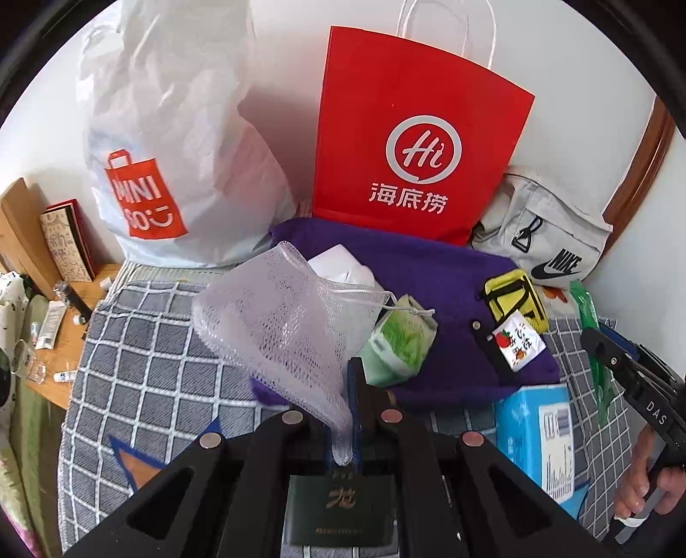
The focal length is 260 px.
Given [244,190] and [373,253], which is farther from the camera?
[373,253]

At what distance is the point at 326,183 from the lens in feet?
0.938

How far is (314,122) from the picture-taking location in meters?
0.305

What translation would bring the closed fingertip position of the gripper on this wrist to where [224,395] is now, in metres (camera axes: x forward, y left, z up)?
(0.090, 0.108, -0.057)

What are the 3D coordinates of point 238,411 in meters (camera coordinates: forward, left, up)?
(0.214, 0.092, -0.104)

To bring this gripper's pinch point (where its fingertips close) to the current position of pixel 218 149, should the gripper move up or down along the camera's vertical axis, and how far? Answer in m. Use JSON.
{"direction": "up", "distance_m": 0.150}

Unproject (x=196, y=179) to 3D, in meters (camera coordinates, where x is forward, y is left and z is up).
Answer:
(0.174, 0.114, 0.095)

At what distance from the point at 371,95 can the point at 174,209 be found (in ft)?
0.691

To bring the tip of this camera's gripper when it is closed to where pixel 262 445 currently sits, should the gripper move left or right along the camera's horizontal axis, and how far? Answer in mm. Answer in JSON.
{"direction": "left", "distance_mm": 21}

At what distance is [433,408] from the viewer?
0.231 m

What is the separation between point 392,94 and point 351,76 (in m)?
0.043

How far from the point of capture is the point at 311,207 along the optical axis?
330 mm

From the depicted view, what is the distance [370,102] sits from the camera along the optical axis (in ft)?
0.661

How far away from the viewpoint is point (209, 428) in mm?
200

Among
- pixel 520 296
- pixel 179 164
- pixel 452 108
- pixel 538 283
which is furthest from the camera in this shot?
pixel 538 283

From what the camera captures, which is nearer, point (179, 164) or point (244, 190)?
point (179, 164)

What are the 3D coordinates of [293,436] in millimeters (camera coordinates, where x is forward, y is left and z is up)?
(71, 14, -41)

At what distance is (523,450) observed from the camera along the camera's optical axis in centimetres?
17.6

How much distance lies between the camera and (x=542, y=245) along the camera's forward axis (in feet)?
1.049

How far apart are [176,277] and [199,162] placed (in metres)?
0.168

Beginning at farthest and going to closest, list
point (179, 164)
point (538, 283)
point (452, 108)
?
point (538, 283) → point (452, 108) → point (179, 164)

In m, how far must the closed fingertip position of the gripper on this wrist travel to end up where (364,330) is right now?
0.025

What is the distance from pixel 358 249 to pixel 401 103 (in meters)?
0.185

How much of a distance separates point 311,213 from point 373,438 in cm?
30.2

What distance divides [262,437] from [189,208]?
8.14 inches

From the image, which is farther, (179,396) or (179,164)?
(179,396)

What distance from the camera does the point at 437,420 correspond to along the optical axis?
235mm
